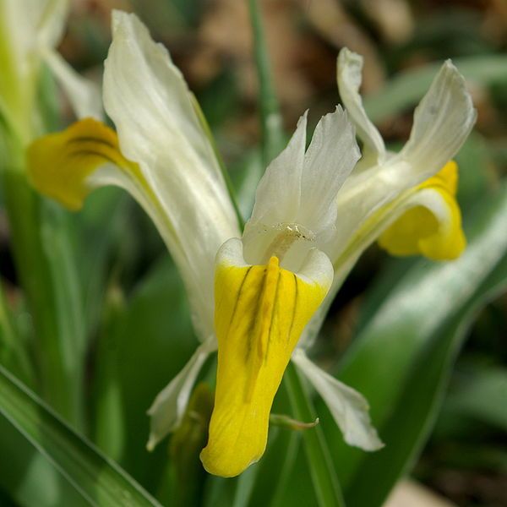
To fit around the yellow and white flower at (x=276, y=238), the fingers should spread 2.0 inches.
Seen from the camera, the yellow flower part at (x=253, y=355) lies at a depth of 4.6 inches.
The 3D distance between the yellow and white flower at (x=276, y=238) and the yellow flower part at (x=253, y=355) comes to 0.5 inches.
